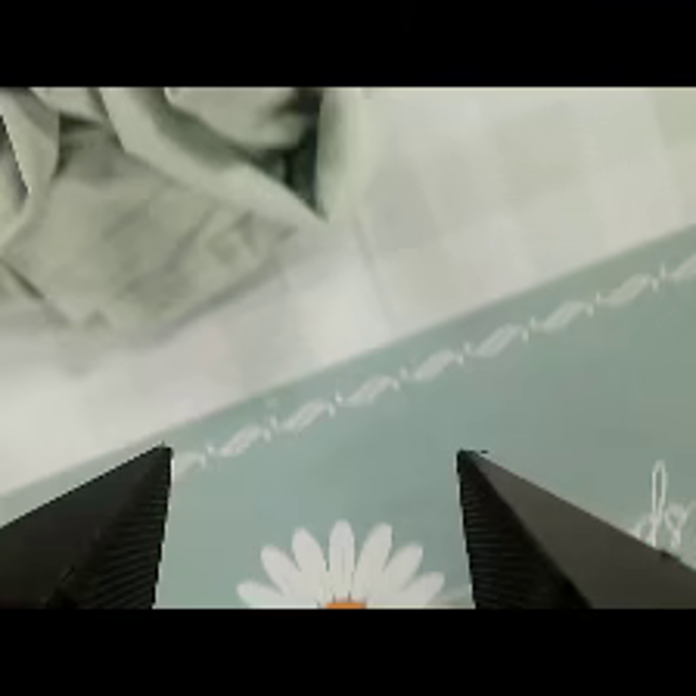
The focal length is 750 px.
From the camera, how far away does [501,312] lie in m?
0.379

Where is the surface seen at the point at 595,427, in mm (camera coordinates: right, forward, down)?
(141, 387, 35)

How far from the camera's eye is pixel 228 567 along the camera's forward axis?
0.386m

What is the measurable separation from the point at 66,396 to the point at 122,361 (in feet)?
0.108

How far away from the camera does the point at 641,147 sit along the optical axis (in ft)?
1.219

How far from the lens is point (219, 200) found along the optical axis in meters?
0.364

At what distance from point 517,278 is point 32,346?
24.5 centimetres

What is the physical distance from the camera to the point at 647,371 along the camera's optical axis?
38.5 cm

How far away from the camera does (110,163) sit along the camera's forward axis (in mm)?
359

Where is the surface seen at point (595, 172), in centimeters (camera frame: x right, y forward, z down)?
(13.5, 37.2, -9.4)

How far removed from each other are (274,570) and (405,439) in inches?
3.77

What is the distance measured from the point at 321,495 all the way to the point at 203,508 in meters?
0.061

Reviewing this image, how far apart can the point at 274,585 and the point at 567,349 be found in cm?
19.4

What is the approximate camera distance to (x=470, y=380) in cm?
38.2

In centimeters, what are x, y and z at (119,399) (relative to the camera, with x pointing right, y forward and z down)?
(-10.3, 37.5, 2.0)

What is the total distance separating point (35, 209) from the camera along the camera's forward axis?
35.8 cm

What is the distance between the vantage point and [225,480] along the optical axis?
0.382 meters

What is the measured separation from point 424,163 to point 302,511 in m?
0.186
